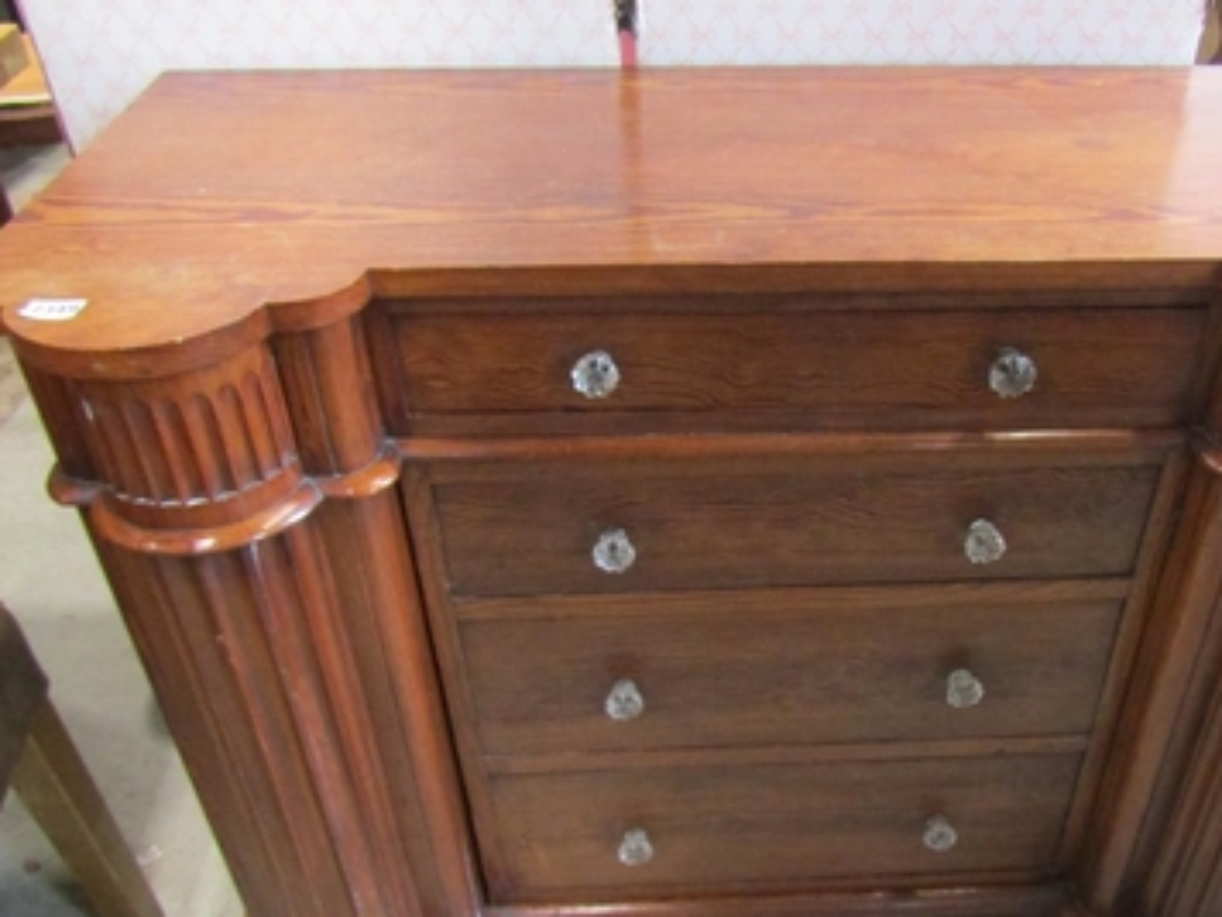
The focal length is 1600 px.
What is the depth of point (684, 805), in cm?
145.8
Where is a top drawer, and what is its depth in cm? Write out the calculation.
Location: (791, 365)
Endpoints: (386, 365), (1196, 365)
Size in pixels = 1196 − 386 = 810 px
Physical size ≈ 59.8 cm
Depth = focal length × physical size ÷ size in pixels = 1600 × 59.8 ÷ 810 = 118.1 cm
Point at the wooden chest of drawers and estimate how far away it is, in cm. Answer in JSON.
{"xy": [763, 510], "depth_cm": 125.8}
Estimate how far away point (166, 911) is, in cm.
167.0
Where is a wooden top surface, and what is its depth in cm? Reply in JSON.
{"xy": [763, 204], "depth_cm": 119.5}
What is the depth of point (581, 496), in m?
1.239
